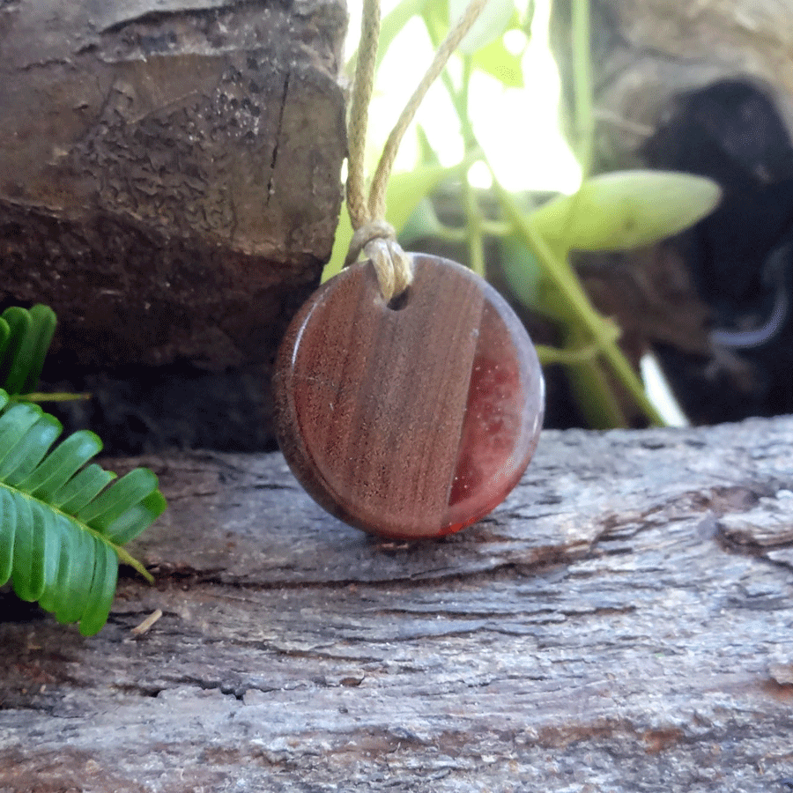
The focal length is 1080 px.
* **deeper of the round wooden pendant and the green plant stem at x=578, y=304:** the green plant stem
* **the green leaf at x=626, y=211 z distance from camera:** 6.6 inches
* **the spot at x=770, y=124 camera depth:** 7.1 inches
* **proximity winner the spot at x=636, y=27 vs the spot at x=198, y=611:** the spot at x=198, y=611
* **direct distance the green plant stem at x=578, y=304–the round wooden pendant at x=408, y=399:** 2.3 inches
* **the spot at x=598, y=658 range from camera:** 4.7 inches
* **estimated 3D distance, the spot at x=598, y=658 to the green leaf at x=626, y=211:** 3.0 inches
